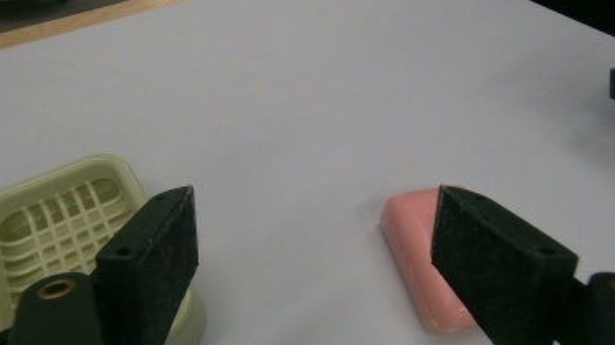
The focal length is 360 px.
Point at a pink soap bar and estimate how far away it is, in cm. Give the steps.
Position in the image: (410, 208)
Edges: (405, 193), (445, 333)
Size in the image = √((445 - 405)² + (333 - 193)²) = 146 px
True size ≈ 7.6 cm
Distance = focal length × true size / size in the image = 360 × 7.6 / 146 = 18.7 cm
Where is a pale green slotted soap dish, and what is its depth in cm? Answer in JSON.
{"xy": [40, 225], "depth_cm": 20.0}
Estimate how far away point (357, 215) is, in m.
0.230
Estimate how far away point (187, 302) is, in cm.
16.2
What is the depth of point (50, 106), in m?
0.281
